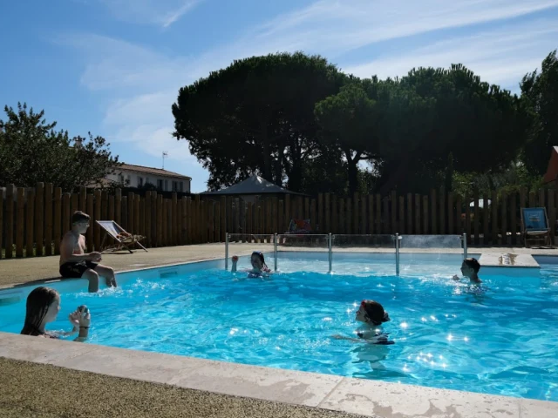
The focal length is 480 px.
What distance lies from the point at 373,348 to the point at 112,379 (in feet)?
8.99

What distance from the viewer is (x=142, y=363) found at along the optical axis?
275 centimetres

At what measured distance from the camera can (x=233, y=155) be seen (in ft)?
91.3

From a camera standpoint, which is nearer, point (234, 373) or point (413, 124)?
point (234, 373)

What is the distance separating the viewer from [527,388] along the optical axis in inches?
141

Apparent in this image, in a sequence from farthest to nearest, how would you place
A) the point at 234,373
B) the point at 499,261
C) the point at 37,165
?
the point at 37,165
the point at 499,261
the point at 234,373

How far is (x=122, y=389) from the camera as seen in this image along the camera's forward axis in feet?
7.57

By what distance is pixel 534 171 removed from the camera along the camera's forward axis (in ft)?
118

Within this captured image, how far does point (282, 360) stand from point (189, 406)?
243 centimetres

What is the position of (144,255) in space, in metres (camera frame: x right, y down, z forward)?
(-3.07, 1.06, 11.06)

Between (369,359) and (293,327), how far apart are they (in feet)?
4.59

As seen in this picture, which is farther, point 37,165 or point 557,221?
point 37,165

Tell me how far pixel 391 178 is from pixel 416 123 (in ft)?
9.96

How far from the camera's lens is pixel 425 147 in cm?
2053

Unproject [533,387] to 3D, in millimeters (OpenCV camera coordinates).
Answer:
(1904, 1342, 3607)

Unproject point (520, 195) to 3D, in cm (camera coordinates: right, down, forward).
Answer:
(711, -40, 1414)

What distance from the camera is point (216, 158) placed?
29466 millimetres

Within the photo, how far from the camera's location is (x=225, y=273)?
31.3 feet

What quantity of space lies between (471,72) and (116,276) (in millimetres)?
18839

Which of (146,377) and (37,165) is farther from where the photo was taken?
(37,165)

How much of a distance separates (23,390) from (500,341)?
4.33 meters

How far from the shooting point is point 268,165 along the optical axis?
26708 millimetres

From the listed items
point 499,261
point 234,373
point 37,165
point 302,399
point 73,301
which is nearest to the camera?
point 302,399
